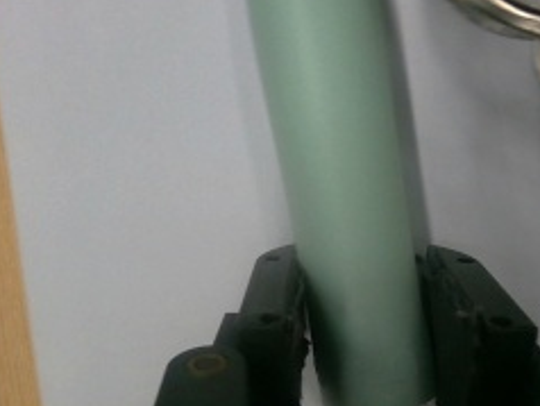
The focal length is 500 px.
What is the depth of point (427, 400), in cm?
8.9
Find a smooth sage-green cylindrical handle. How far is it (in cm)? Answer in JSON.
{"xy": [330, 66], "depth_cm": 8.1}
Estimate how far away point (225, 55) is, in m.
0.11
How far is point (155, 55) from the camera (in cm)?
11.6
